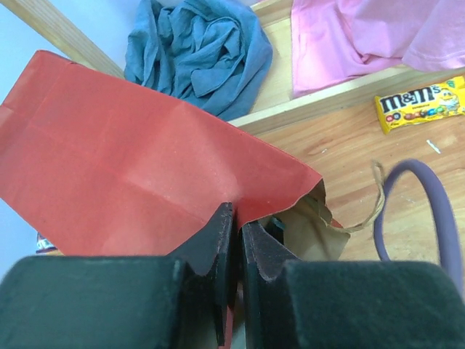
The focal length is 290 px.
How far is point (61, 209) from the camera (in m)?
0.178
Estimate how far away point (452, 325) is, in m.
0.030
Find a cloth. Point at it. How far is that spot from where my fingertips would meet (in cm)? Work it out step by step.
Where the fingertips would meet: pixel (235, 212), depth ≈ 14.9 cm
Cloth: pixel (202, 52), depth ≈ 46.5 cm
Forward = object depth - fingertip depth = 46.5 - 14.9 = 31.6 cm
Right of the fingertips ≈ -5.6 cm
Down from the fingertips ≈ -22.3 cm
Total distance = √(forward² + right² + down²) = √(31.6² + (-5.6)² + (-22.3)²) = 39.1 cm
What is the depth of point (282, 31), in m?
0.547
